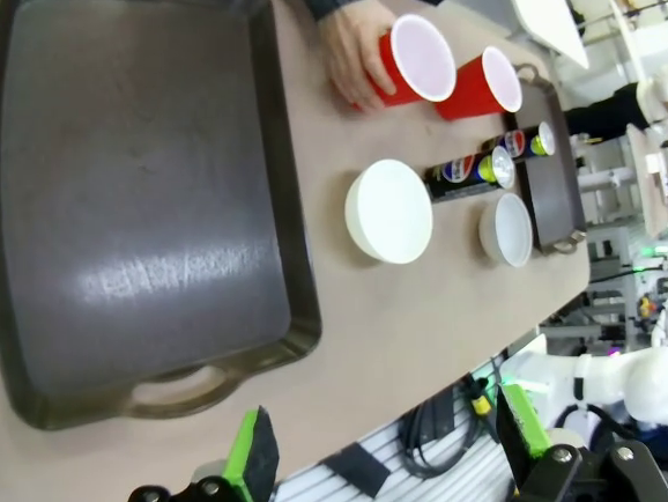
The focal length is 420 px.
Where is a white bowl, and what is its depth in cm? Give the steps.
Position in the image: (386, 206)
Edges: (389, 160), (389, 261)
Size in the image = 261 − 160 = 101 px
Real size ≈ 11.2 cm
Depth = focal length × real size ÷ size in the image = 420 × 11.2 ÷ 101 = 46.6 cm
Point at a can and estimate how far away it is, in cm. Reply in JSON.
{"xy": [479, 174], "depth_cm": 48.8}
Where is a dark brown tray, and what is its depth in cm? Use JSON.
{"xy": [153, 255], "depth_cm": 31.6}
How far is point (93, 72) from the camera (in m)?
0.29
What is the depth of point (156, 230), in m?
0.32
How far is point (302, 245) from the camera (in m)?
0.39
